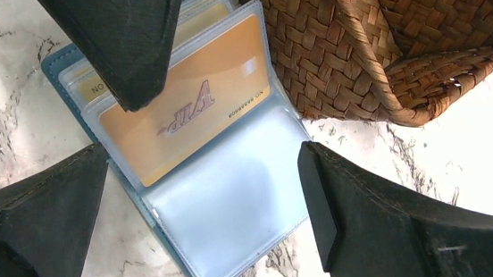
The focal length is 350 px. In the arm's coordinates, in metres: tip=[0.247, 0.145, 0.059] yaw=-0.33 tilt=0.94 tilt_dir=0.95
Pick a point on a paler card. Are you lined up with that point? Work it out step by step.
Paler card: pixel (87, 90)
Going straight down, the gripper lands at: (187, 146)
Error right in the picture ≈ -0.047 m
Error up in the picture ≈ 0.028 m
Picture right, in the arm's axes = (cos(yaw), sin(yaw)) = (cos(-0.33), sin(-0.33)) = (0.946, -0.324)
Picture up, in the arm's axes = (-sin(yaw), cos(yaw)) = (0.324, 0.946)
Move = error right · picture right + error up · picture up = -0.047 · (0.946, -0.324) + 0.028 · (0.324, 0.946) = (-0.035, 0.042) m
New position = tip + move = (0.247, 0.145) + (-0.035, 0.042) = (0.212, 0.187) m
Distance to move = √((-0.035)² + 0.042²) = 0.055 m
Lined up (within 0.02 m)? 0.055 ≥ 0.02, so no
